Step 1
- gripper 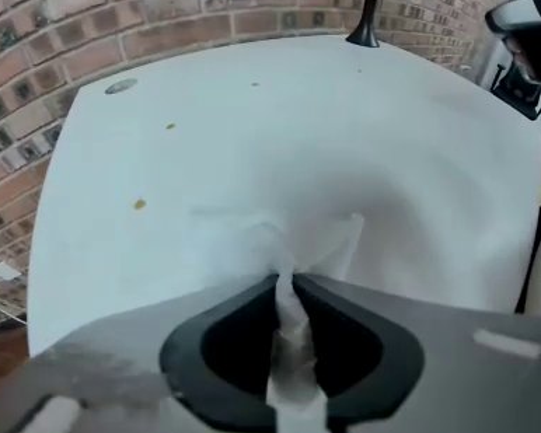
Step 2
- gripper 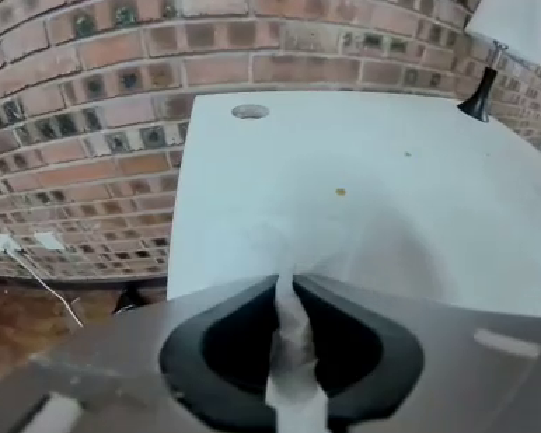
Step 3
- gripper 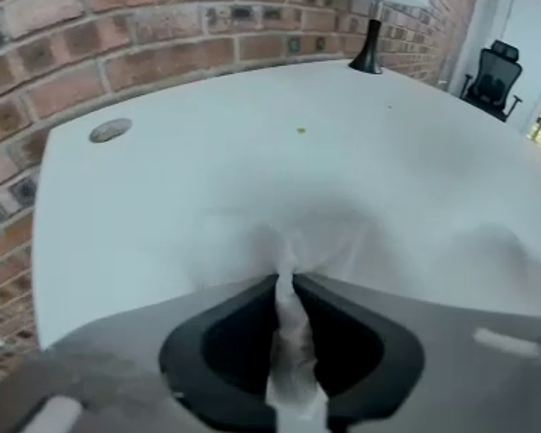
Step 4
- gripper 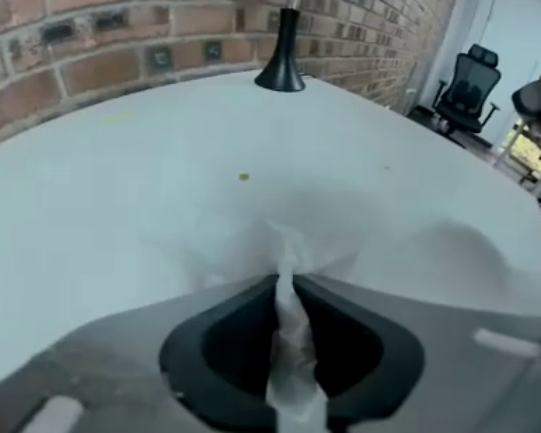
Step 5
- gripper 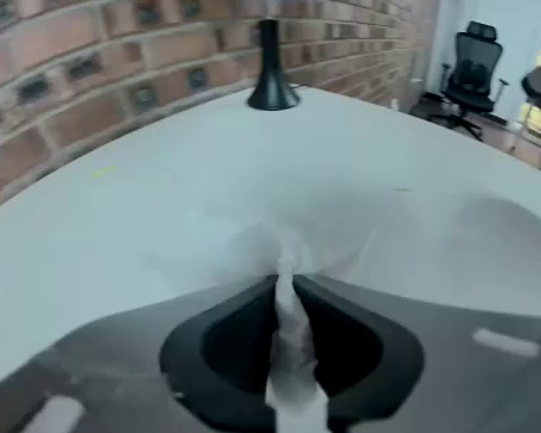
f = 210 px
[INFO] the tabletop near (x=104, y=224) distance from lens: 16.9 cm.
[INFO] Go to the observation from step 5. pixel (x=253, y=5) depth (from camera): 28.1 cm.
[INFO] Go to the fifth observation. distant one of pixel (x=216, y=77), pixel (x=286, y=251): Pixel (x=216, y=77).
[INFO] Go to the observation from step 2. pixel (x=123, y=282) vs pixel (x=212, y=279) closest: Pixel (x=212, y=279).
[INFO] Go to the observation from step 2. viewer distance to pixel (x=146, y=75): 28.9 cm.
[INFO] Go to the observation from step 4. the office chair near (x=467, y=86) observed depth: 134.4 cm.
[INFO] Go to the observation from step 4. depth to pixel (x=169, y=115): 23.2 cm.
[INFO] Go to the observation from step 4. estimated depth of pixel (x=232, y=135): 21.7 cm.
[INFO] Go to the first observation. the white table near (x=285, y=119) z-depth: 21.0 cm.
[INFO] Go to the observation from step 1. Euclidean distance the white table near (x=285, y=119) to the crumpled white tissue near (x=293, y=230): 13.3 cm.
